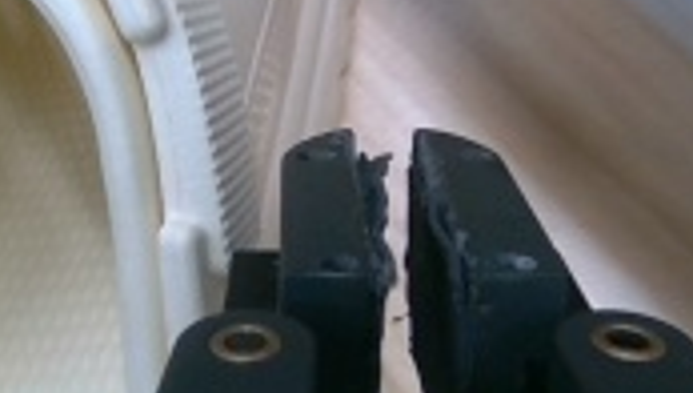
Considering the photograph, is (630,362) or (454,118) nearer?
(630,362)

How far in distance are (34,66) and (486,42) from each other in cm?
9.9

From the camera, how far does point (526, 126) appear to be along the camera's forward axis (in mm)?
180

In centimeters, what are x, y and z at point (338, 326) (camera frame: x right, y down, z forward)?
(-0.1, 1.2, 7.9)

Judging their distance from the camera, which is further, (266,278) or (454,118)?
(454,118)

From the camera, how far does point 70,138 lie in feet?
0.612

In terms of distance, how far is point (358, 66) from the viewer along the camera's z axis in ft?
0.628

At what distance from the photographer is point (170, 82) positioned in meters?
0.097

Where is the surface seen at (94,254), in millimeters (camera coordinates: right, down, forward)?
(-52, 12, 179)

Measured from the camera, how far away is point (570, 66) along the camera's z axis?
0.184 metres

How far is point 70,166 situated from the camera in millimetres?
185

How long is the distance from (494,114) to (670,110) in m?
0.035

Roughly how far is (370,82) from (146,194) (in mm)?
93

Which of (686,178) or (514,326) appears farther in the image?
(686,178)

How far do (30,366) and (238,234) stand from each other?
0.282 feet

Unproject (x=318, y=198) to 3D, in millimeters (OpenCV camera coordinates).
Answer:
(-3, 0, 91)

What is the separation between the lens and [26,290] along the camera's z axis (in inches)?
7.03

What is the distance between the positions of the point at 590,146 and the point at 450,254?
0.333ft

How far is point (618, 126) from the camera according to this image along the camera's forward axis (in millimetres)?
177

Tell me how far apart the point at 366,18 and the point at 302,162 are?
10.3 cm

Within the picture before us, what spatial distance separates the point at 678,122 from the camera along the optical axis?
176 mm
